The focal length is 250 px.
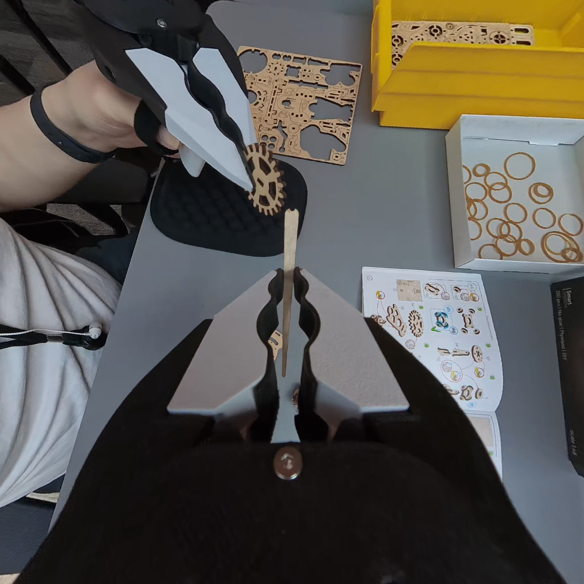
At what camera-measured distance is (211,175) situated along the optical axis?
0.298m

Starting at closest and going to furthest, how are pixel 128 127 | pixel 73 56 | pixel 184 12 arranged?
pixel 184 12 → pixel 128 127 → pixel 73 56

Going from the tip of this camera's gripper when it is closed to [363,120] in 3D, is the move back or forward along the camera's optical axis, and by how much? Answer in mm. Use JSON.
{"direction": "forward", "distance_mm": 182}

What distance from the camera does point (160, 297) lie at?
11.35 inches

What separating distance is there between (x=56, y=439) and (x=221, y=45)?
0.412m

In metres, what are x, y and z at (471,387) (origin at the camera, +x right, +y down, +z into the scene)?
(0.186, 0.099, 0.254)

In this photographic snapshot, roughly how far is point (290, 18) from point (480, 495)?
0.561 metres

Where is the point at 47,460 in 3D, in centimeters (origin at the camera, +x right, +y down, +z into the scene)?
(-27.5, 18.9, 27.6)

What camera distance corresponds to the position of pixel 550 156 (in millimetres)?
321

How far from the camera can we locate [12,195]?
0.285 m

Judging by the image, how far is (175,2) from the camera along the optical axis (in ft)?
0.538

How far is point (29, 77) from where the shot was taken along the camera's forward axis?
4.010 feet

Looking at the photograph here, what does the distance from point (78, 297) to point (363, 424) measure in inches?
16.07

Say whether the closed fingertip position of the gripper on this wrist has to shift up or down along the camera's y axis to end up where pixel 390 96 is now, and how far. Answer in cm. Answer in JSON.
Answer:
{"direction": "up", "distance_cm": 21.4}

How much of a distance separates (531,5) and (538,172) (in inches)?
9.50

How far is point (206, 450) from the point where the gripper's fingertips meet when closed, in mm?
113

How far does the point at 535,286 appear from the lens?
0.288 metres

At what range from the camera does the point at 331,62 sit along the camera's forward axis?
35.0 cm

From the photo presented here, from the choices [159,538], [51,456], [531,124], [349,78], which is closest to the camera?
[159,538]

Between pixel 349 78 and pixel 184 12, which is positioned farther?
pixel 349 78

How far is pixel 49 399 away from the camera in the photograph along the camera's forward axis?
260 millimetres

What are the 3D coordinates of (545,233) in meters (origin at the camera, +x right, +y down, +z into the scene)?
(0.312, -0.072, 0.301)

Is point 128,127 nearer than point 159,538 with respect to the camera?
No

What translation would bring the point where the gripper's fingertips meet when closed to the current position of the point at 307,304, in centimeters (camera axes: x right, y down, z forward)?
(0.8, 1.8, -5.1)

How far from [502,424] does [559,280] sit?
183mm

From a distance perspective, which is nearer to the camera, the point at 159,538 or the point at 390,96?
the point at 159,538

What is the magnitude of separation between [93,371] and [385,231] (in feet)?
1.331
